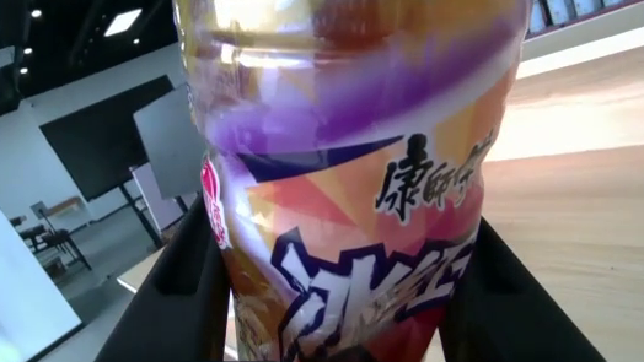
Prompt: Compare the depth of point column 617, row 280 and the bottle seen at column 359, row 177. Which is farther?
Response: point column 617, row 280

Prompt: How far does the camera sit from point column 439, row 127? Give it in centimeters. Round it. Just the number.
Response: 6

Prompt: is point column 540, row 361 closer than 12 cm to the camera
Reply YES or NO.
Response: YES.

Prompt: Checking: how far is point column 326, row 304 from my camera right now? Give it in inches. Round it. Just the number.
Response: 3

